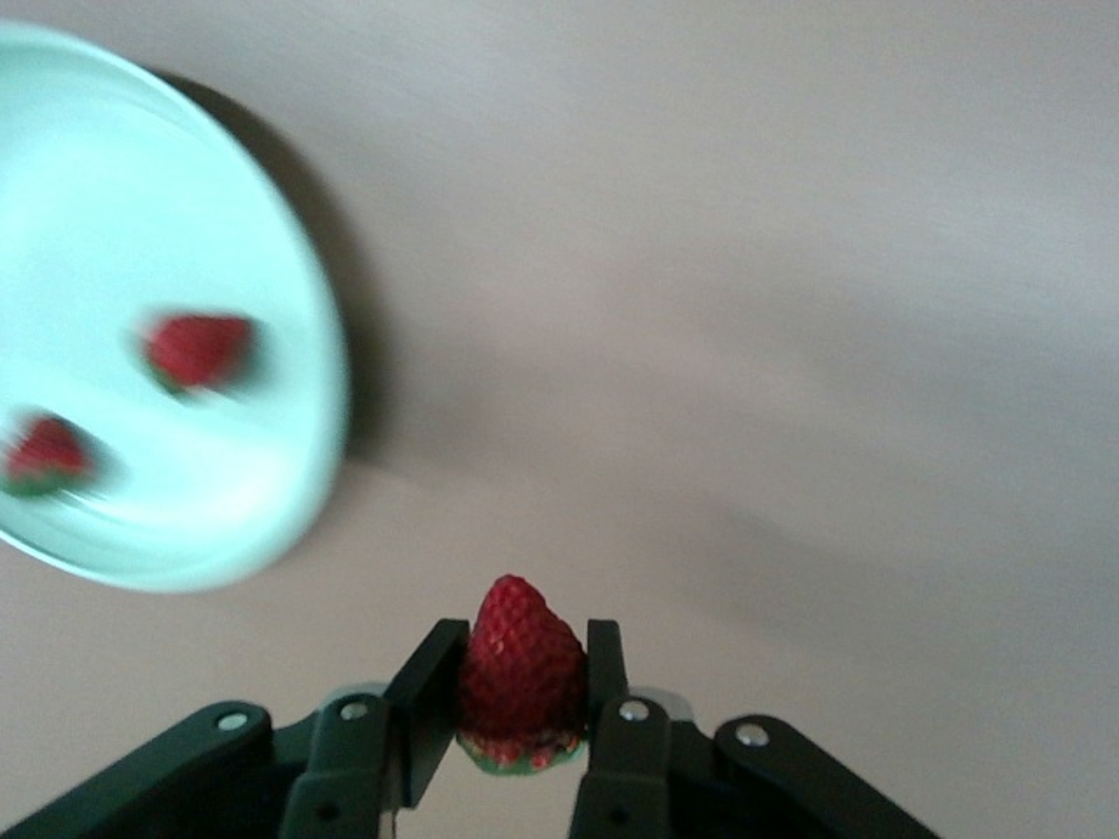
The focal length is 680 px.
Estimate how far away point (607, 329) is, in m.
0.235
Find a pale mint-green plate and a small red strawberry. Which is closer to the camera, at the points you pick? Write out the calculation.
Pale mint-green plate: pixel (137, 214), depth ≈ 24.3 cm
Small red strawberry: pixel (48, 462), depth ≈ 27.0 cm
Comparison: 24.3 < 27.0
Answer: pale mint-green plate
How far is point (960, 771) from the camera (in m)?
0.274
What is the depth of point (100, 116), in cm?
23.0
